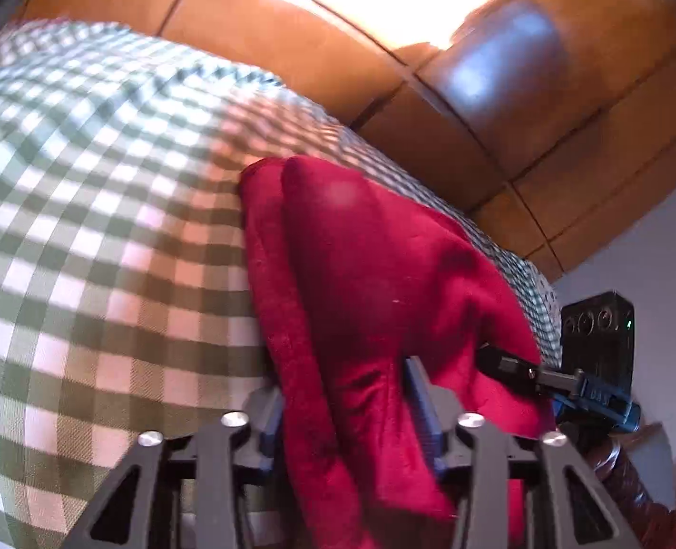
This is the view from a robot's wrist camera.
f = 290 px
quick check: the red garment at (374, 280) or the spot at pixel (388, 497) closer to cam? The spot at pixel (388, 497)
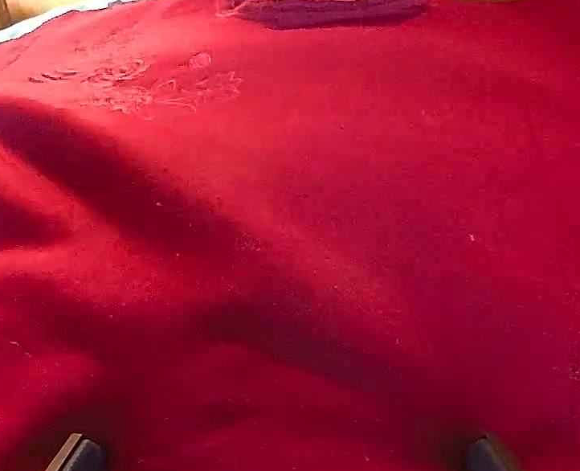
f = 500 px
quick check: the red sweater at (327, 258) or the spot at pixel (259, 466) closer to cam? The spot at pixel (259, 466)
